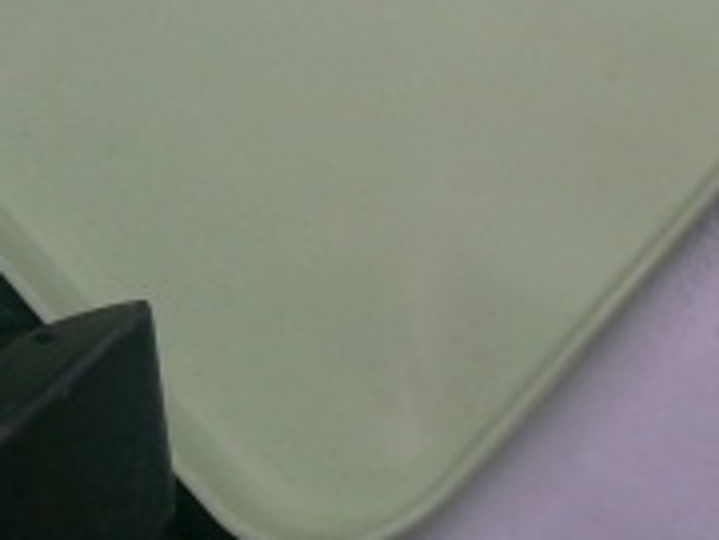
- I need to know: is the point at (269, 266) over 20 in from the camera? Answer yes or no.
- no
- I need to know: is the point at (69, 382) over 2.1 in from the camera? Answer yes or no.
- yes
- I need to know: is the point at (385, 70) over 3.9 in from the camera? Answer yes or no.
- yes
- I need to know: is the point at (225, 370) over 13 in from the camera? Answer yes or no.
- no
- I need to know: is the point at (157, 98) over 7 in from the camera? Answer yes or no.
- yes
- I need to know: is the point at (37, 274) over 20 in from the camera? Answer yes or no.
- no
